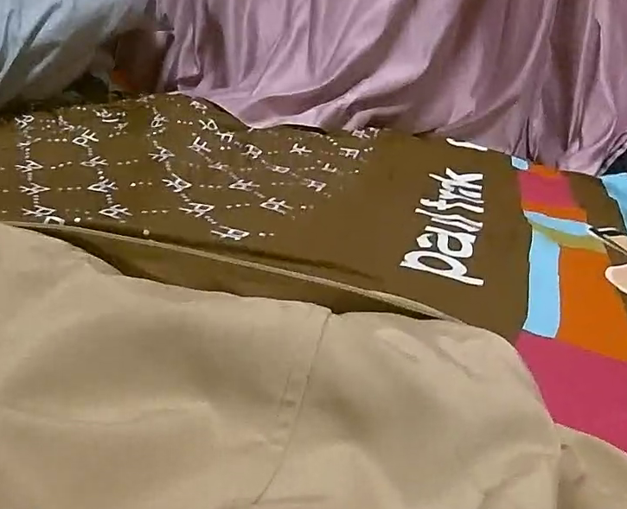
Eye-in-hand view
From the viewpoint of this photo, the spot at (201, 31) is 131 cm away.
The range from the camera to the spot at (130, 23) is 105 cm.
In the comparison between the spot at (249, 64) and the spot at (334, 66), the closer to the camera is the spot at (334, 66).
